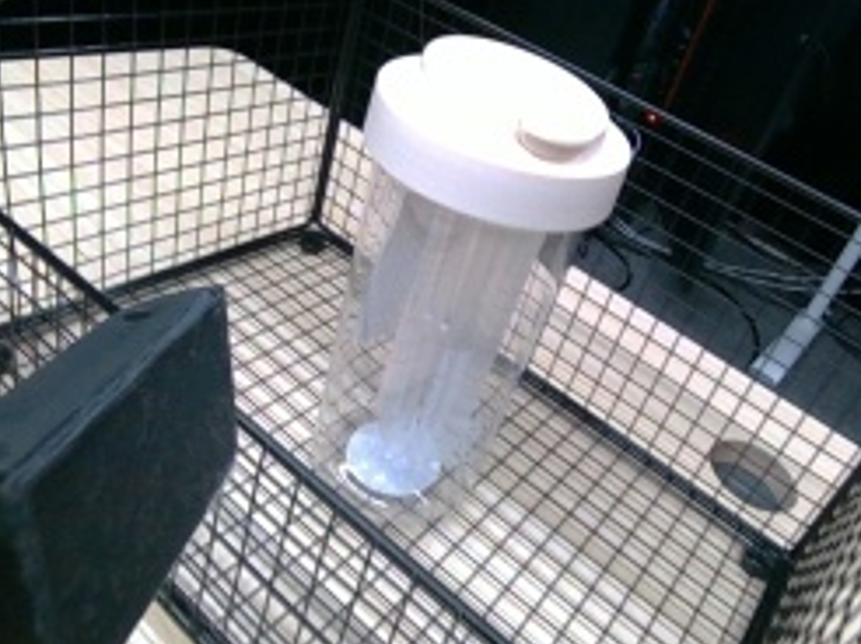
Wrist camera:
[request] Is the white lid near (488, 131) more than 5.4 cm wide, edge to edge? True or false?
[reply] true
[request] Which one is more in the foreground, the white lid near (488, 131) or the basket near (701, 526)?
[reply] the white lid
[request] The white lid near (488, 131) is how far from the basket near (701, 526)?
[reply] 23.9 cm
